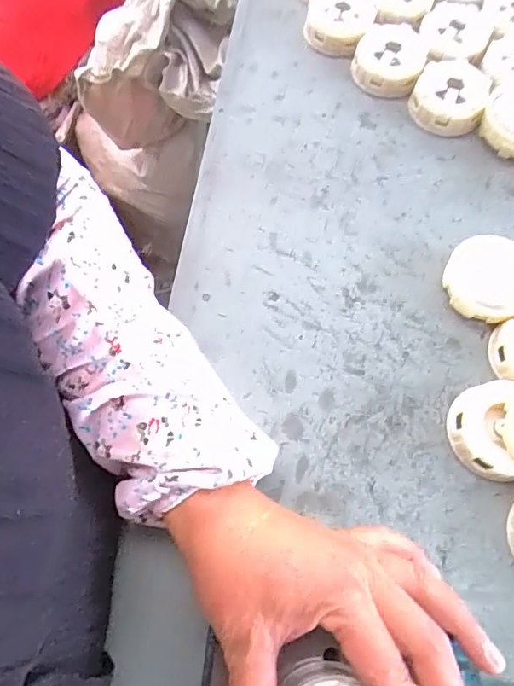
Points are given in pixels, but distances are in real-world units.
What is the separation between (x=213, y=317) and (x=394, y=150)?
0.715ft

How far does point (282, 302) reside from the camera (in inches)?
14.34

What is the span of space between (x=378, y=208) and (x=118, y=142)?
0.410 m

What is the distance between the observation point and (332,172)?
0.409 metres

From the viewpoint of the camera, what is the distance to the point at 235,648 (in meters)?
0.228

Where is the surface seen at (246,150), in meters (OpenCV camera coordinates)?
(-0.009, -0.160, 0.409)

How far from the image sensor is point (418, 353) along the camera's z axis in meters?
0.355

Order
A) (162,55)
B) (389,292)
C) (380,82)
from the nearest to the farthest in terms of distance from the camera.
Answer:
(389,292) < (380,82) < (162,55)

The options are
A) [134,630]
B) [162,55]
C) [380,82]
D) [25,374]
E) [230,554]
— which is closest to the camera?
[25,374]

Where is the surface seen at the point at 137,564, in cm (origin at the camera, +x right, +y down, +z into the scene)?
(-7.2, 13.4, 29.5)

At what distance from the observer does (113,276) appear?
27.8 centimetres

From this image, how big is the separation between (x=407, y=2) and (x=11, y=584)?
0.549m

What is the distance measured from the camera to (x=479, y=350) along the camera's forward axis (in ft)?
1.168

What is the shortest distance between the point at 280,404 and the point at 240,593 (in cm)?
13.4

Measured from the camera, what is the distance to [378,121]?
0.425 meters

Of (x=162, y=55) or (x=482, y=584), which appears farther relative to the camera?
(x=162, y=55)

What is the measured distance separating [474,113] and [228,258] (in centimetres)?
25.0

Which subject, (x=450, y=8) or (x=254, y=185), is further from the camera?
(x=450, y=8)

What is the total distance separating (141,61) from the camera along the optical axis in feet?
1.726

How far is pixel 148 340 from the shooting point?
0.277 meters

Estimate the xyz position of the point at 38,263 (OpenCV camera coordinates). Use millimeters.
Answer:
(-119, -43, 266)

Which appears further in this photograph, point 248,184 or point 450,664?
point 248,184

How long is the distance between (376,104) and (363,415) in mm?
280
